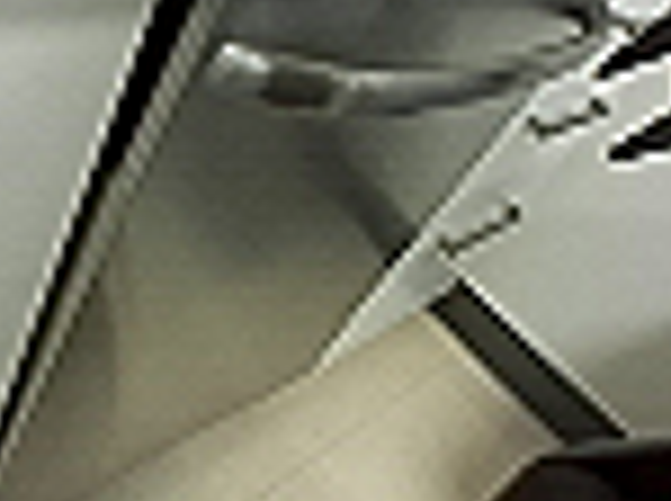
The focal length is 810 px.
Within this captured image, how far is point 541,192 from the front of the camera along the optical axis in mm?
1485

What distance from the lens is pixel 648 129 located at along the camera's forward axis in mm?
696

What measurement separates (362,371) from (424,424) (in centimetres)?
14.4

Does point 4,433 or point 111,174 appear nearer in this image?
point 111,174

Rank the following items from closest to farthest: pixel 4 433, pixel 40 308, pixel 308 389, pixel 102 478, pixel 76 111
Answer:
pixel 76 111
pixel 40 308
pixel 4 433
pixel 102 478
pixel 308 389

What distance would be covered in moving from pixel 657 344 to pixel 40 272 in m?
1.22

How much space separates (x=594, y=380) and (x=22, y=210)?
4.286ft

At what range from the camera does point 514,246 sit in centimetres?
154.7

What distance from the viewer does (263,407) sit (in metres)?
1.33

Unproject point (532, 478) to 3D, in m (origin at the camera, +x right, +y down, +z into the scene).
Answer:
(0.113, 0.132, 0.488)

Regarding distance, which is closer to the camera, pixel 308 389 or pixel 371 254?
pixel 371 254

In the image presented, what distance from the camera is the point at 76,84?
39.5cm

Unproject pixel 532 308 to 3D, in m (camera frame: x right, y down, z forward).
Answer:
(0.367, 0.108, 1.573)

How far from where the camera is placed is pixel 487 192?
1.21 m

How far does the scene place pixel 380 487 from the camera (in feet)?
4.36

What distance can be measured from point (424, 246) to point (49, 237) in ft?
2.50

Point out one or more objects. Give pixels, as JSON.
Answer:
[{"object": "dishwasher", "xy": [254, 263]}]

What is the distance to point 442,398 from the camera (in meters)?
1.56
